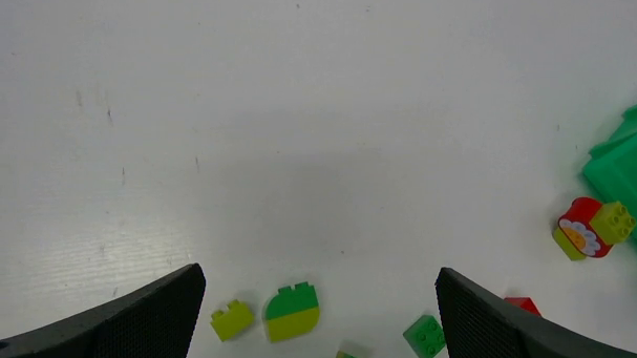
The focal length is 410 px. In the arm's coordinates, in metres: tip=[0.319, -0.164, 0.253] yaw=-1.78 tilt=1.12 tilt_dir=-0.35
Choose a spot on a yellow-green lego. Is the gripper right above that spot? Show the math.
Yellow-green lego: at (227, 323)
Where the gripper would land: (255, 298)
Error right in the picture ≈ -0.024 m
Error up in the picture ≈ -0.022 m
Picture right, in the arm's axes = (cos(yaw), sin(yaw)) = (cos(-1.78), sin(-1.78)) = (-0.208, -0.978)
Picture up, in the arm's axes = (-sin(yaw), cos(yaw)) = (0.978, -0.208)
Move = error right × picture right + error up × picture up = -0.024 × (-0.208, -0.978) + (-0.022) × (0.978, -0.208) = (-0.017, 0.028) m
Goal = tip + move = (0.319, -0.164) + (-0.017, 0.028) = (0.302, -0.136) m
Distance to move = √((-0.017)² + 0.028²) = 0.033 m
Lined up (within 0.02 m)? 0.033 ≥ 0.02, so no
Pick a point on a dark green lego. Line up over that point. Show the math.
Dark green lego: at (425, 337)
Where the gripper would land: (255, 298)
Error right in the picture ≈ 0.164 m
Error up in the picture ≈ -0.034 m
Picture right, in the arm's axes = (cos(yaw), sin(yaw)) = (cos(-1.78), sin(-1.78)) = (-0.208, -0.978)
Picture up, in the arm's axes = (-sin(yaw), cos(yaw)) = (0.978, -0.208)
Move = error right × picture right + error up × picture up = 0.164 × (-0.208, -0.978) + (-0.034) × (0.978, -0.208) = (-0.067, -0.153) m
Goal = tip + move = (0.319, -0.164) + (-0.067, -0.153) = (0.252, -0.317) m
Distance to move = √((-0.067)² + (-0.153)²) = 0.167 m
Lined up before the move (within 0.02 m)? 0.167 ≥ 0.02, so no
